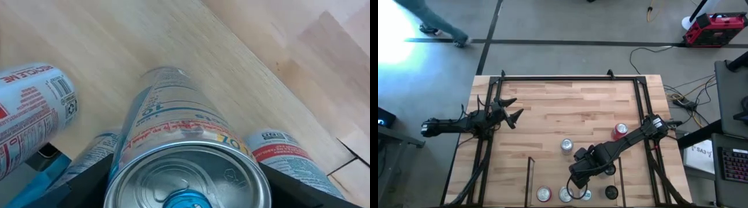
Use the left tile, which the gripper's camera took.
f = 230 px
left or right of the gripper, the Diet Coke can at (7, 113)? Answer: left
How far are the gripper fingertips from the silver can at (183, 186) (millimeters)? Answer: about 38 mm
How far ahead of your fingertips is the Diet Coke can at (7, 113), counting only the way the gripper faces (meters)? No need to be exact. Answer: about 0.03 m
